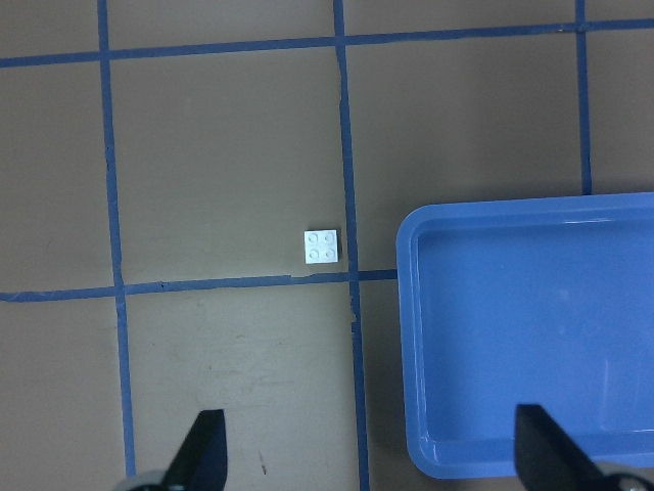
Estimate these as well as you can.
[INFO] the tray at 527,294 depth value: 48.2 cm
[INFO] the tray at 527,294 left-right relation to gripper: right
